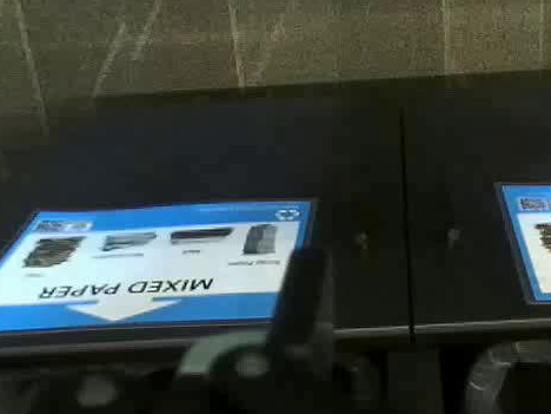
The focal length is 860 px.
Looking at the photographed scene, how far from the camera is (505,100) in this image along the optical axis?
107.0 cm

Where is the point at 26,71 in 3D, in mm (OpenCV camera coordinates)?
(-360, -201, 1327)

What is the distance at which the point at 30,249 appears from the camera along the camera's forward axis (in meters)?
0.846

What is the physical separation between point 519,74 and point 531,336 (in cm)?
63.9

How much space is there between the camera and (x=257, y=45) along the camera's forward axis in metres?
1.254

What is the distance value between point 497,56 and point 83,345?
763 millimetres

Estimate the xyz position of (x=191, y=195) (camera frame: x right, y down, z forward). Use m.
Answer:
(-0.085, -0.013, 0.916)

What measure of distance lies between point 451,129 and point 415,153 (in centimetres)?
8.3

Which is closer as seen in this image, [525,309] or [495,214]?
[525,309]

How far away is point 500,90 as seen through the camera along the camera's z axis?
1.120 meters

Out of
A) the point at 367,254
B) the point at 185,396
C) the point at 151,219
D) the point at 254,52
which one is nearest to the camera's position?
the point at 185,396

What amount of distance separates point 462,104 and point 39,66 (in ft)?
2.072

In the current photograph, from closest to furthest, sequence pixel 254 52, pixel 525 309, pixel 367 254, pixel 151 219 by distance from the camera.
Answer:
pixel 525 309 < pixel 367 254 < pixel 151 219 < pixel 254 52

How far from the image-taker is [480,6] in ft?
3.869

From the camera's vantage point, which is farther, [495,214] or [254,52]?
[254,52]

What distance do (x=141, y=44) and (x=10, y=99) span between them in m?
0.225

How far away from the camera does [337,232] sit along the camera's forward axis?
2.615 ft

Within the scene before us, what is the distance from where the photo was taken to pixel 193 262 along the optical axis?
78.0cm

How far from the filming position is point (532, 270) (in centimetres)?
69.3

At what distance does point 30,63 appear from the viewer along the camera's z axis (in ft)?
4.331

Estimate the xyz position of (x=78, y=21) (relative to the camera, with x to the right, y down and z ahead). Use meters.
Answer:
(-0.278, -0.267, 1.279)

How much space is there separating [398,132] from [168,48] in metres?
0.425
